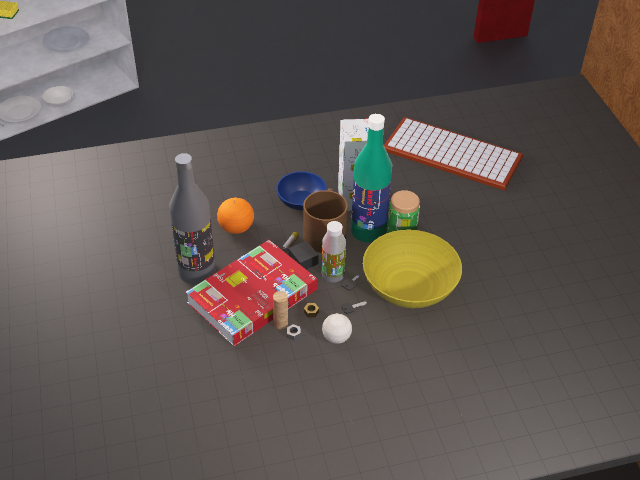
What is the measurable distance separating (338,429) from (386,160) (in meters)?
0.536

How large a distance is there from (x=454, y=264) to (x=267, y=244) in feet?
1.257

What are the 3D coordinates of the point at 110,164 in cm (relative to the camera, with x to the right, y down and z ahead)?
(-48.2, -17.4, 209.6)

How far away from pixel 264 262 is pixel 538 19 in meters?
2.593

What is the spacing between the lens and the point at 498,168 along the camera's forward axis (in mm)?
2077

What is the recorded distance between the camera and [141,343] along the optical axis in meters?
1.734

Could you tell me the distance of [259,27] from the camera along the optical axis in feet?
12.818

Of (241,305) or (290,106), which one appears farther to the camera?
(290,106)

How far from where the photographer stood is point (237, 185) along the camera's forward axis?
2.051m

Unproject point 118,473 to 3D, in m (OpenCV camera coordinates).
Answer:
(-0.341, 0.395, 1.540)

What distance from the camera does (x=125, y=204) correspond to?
2.003m

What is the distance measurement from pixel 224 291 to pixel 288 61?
2.118m

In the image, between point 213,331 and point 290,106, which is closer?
point 213,331

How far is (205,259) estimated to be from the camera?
180.1 centimetres

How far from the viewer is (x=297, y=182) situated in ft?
6.681

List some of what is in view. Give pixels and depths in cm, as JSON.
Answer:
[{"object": "bottle", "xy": [371, 185], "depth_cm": 181.4}, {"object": "jar", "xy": [403, 211], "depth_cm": 185.9}]

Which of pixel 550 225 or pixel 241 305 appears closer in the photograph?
pixel 241 305

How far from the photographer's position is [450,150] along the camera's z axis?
212.0 centimetres
